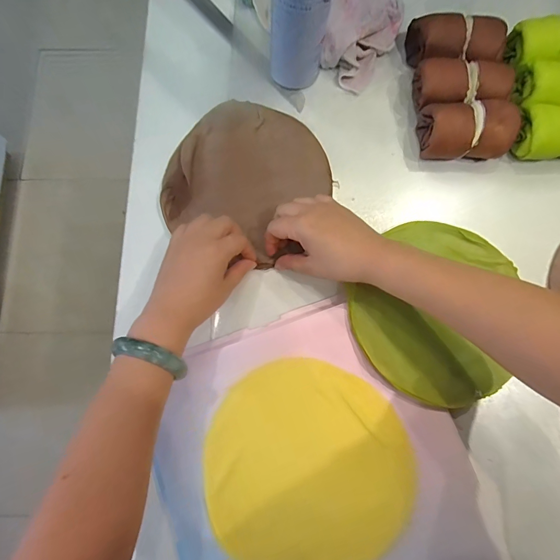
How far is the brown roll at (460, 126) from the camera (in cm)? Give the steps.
Endpoints: (415, 130), (520, 129)
Real span ≈ 12.6 cm
Apparent span = √((520 − 415)² + (130 − 129)²) = 105 px
Focal length ≈ 360 px
Depth = focal length × real span / apparent span = 360 × 12.6 / 105 = 43.2 cm
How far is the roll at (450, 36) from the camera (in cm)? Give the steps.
Endpoints: (404, 41), (507, 33)
Real span ≈ 13.1 cm
Apparent span = √((507 − 404)² + (41 − 33)²) = 103 px
Depth = focal length × real span / apparent span = 360 × 13.1 / 103 = 45.8 cm
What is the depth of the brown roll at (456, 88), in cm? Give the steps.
Endpoints: (412, 87), (515, 72)
Real span ≈ 12.8 cm
Apparent span = √((515 − 412)² + (87 − 72)²) = 104 px
Depth = focal length × real span / apparent span = 360 × 12.8 / 104 = 44.3 cm
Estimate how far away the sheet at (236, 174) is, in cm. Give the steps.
Endpoints: (185, 135), (331, 195)
Real span ≈ 19.7 cm
Apparent span = √((331 − 185)² + (195 − 135)²) = 158 px
Depth = focal length × real span / apparent span = 360 × 19.7 / 158 = 44.9 cm
